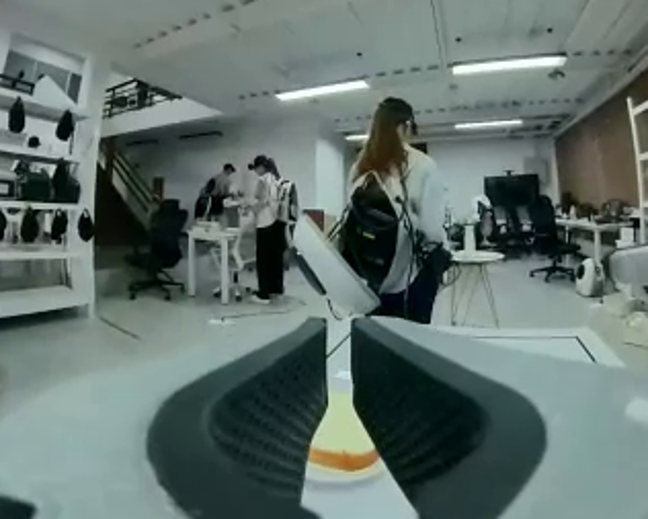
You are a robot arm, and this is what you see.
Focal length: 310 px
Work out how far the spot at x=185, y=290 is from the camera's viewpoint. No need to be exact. 150 in
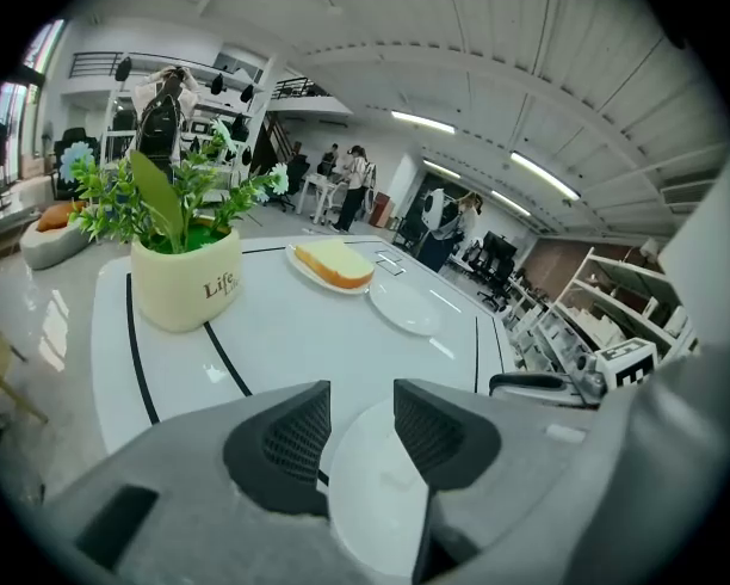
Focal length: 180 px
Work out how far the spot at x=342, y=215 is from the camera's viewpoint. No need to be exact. 124 in
